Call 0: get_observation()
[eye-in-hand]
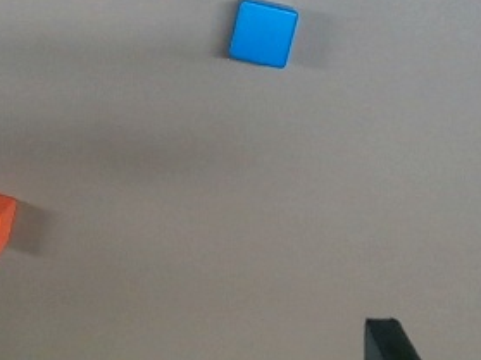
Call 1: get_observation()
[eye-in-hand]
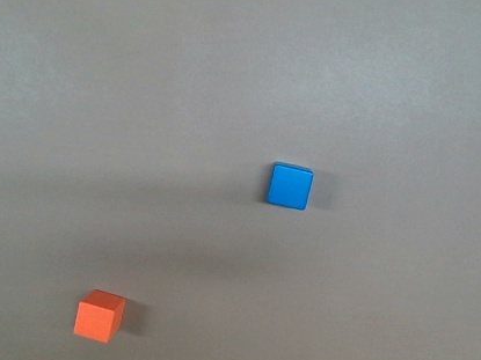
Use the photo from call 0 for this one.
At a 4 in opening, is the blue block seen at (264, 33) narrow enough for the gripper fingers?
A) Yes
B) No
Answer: A
